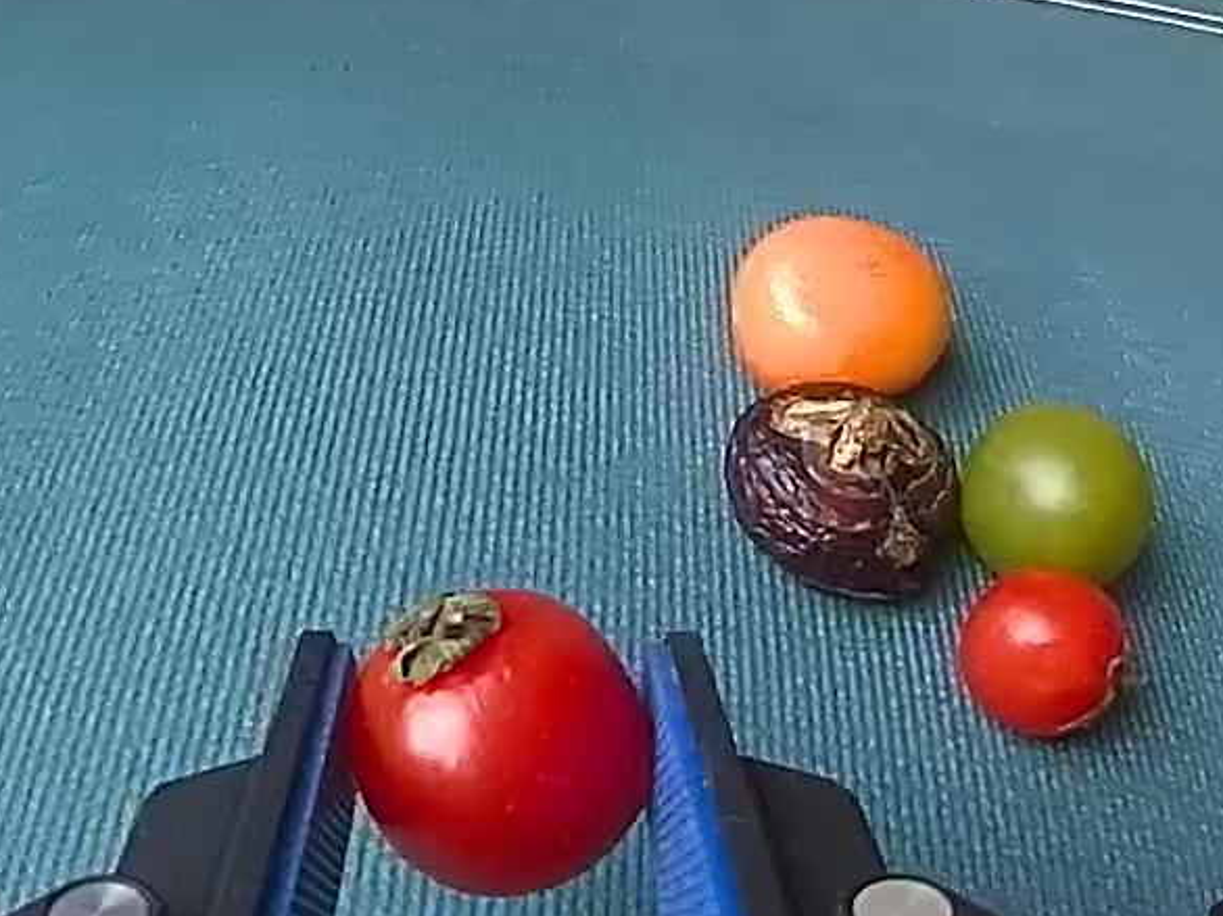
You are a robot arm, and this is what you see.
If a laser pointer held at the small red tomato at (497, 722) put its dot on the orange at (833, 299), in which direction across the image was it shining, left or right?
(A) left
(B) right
B
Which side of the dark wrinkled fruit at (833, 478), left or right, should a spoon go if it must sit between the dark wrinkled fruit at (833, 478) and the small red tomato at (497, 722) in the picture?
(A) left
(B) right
A
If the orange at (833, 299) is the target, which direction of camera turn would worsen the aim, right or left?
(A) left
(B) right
A
